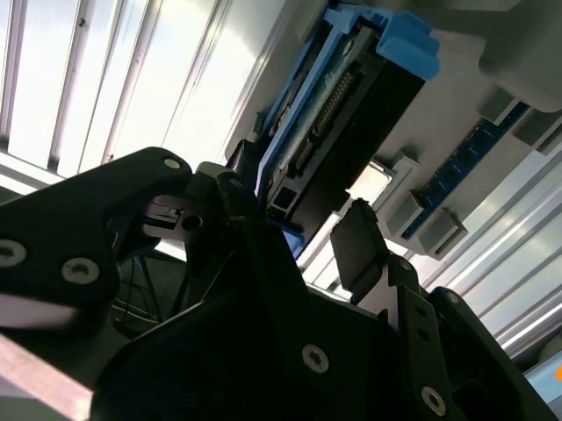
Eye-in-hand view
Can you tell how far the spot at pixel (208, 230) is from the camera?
10.5 cm
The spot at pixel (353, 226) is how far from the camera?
14.4 cm
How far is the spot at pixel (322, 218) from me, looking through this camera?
12.7 cm
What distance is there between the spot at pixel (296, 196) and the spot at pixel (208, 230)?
3.4 cm
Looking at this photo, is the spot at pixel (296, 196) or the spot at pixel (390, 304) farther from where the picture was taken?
the spot at pixel (296, 196)
